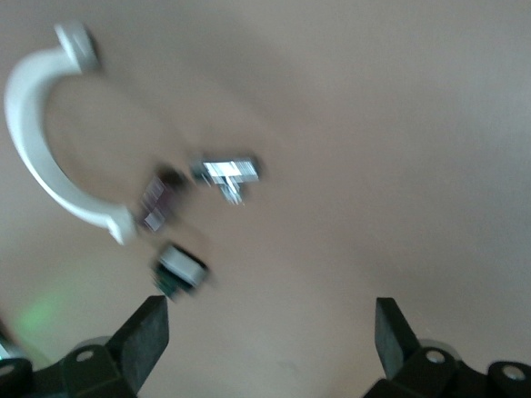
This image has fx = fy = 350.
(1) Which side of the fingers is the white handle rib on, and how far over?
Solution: Relative to the jaws, the side-to-side position of the white handle rib is 21.0 centimetres left.
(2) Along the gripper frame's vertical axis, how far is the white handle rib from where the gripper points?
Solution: In the gripper frame, the vertical correction needed to align with the white handle rib is 14.5 centimetres up.
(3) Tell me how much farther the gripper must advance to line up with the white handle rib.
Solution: Moving straight along its axis, the tool tip reaches the level of the white handle rib after 14.9 centimetres.
